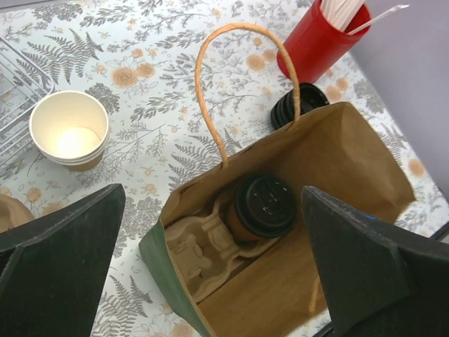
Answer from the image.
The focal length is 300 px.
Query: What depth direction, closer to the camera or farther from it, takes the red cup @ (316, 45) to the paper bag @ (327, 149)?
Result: Closer.
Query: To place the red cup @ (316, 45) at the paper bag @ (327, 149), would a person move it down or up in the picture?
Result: Down.
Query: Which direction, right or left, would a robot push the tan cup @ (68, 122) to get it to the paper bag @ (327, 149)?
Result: Right.
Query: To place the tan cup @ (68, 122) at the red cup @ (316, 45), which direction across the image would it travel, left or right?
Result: Right.
